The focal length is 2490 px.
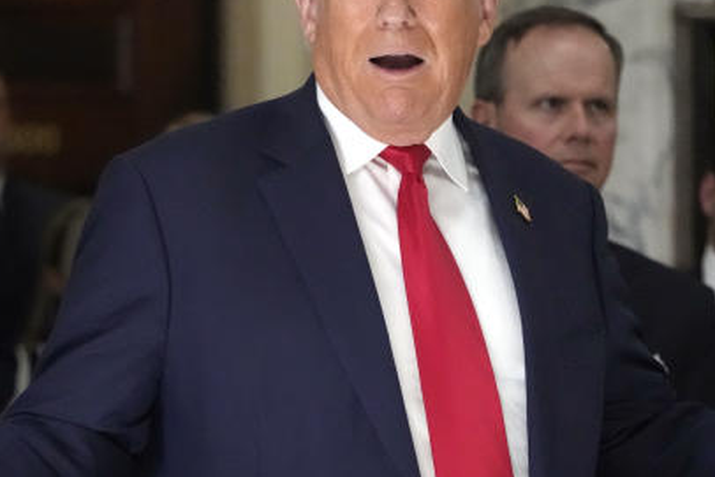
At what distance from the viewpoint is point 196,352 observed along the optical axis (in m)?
2.95

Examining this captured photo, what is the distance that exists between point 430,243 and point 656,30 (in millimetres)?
3313

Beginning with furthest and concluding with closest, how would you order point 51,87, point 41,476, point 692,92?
point 51,87 > point 692,92 > point 41,476

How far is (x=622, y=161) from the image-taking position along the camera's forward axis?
20.5 feet

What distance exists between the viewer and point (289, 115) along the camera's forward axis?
3.14 metres

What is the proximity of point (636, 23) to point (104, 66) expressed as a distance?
2274 millimetres

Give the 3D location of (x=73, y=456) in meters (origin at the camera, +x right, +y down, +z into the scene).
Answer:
(-0.33, 0.25, 2.84)

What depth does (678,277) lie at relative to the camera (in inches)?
167

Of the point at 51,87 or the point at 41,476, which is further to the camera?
the point at 51,87

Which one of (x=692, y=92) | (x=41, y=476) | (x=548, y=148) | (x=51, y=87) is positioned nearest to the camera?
(x=41, y=476)

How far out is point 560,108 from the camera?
4322 millimetres

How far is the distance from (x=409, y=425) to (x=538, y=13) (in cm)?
164

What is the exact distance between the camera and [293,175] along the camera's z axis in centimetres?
306

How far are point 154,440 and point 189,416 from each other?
0.08 m

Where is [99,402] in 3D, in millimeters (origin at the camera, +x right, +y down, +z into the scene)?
(-299, 190, 2883)

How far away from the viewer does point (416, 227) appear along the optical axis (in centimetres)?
307

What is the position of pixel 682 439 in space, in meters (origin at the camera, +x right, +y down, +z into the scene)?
(0.42, 0.26, 3.25)

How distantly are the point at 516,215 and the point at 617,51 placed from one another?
1.39 m

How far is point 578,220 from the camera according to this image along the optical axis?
128 inches

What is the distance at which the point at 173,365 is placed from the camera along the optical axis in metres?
2.95

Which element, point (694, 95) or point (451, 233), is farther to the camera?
point (694, 95)

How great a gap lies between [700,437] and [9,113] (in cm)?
487

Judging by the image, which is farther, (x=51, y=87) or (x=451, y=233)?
(x=51, y=87)
